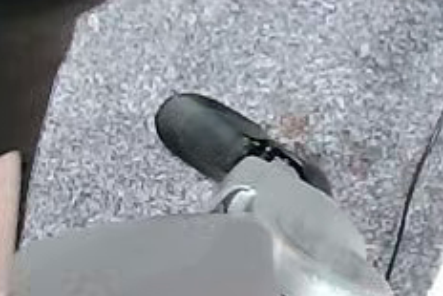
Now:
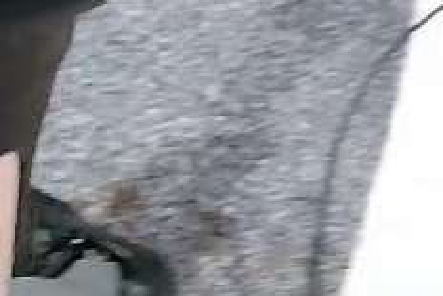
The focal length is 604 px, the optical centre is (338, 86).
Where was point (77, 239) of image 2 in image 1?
[268, 147]
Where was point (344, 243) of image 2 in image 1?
out of view
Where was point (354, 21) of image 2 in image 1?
out of view
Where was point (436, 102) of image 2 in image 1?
out of view
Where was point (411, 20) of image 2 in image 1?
out of view
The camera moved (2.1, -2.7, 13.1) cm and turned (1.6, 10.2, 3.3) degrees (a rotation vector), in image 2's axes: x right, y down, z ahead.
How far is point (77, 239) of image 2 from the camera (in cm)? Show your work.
In image 1: (268, 147)
Lens distortion: small
With the camera's turn undone = (268, 147) rotated by (-1.6, -10.2, -3.3) degrees = (159, 174)
Disparity in x = 159 - 77 = 82 px
Pixels from centre = 159 - 338 = -179 px
Depth = (focal length · move right - pixels from centre · move ahead) / disparity = (604 · 2.1 - (-179) · 13.1) / 82 = (1268.4 - (-2344.9)) / 82 = 3613.3 / 82 = 44.1 cm
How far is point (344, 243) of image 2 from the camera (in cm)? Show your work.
In image 1: out of view, so can't triangulate
Depth ≈ 56.5 cm
